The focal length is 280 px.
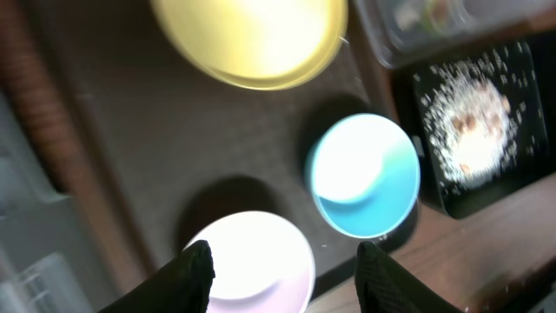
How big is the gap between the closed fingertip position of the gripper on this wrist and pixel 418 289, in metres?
0.046

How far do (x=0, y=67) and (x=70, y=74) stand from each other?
0.153 feet

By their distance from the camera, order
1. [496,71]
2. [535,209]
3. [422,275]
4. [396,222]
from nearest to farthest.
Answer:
1. [396,222]
2. [422,275]
3. [496,71]
4. [535,209]

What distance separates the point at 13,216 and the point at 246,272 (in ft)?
0.618

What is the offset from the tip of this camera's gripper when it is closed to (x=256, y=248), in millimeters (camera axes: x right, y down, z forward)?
(-22, 57, 185)

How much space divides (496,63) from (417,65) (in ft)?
0.447

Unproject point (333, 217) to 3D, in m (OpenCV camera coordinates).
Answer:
(0.055, 0.063, 0.290)

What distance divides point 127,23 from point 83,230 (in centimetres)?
18.4

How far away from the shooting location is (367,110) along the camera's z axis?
1.065 feet

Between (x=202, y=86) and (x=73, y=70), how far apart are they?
0.352 feet

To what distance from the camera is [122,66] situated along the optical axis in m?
0.249

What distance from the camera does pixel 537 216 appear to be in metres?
0.417

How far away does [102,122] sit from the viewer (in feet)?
0.804

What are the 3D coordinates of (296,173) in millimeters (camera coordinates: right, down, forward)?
(18, 18, 300)

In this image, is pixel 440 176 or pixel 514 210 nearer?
pixel 440 176

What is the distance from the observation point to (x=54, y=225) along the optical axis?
200 mm

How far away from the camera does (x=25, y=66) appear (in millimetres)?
227

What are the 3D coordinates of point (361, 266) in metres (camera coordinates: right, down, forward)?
(0.026, 0.034, 0.088)

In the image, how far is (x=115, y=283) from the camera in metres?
0.247

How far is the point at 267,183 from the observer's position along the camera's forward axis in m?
0.291

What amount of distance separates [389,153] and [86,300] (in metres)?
0.302

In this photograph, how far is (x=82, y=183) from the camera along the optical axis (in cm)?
24.0

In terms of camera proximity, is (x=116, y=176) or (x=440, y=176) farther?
(x=440, y=176)

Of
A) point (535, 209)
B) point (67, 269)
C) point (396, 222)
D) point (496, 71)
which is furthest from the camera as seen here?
point (535, 209)

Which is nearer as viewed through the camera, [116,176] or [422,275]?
[116,176]

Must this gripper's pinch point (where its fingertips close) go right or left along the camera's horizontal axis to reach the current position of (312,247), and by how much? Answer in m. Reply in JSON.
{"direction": "right", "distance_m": 0.036}

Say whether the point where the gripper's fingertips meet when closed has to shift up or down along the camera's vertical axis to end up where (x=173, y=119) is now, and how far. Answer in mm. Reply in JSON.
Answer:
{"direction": "up", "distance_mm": 68}
